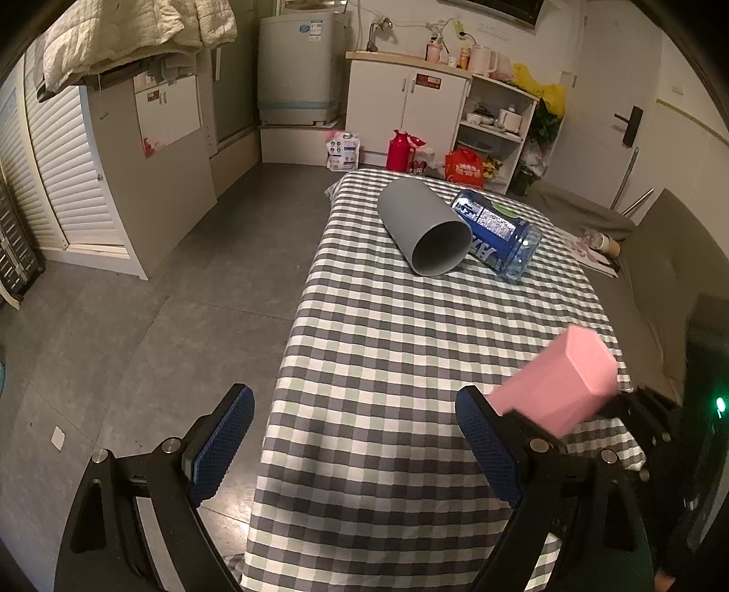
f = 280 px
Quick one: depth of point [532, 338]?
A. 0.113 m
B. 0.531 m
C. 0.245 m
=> C. 0.245 m
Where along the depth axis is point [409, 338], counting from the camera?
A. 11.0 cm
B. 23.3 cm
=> B. 23.3 cm
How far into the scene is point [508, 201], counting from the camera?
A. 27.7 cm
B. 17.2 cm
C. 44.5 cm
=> C. 44.5 cm
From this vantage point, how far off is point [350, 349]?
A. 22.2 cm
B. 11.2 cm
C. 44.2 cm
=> A. 22.2 cm
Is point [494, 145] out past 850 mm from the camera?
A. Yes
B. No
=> A. Yes
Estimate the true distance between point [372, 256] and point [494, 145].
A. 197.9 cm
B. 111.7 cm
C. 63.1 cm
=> A. 197.9 cm
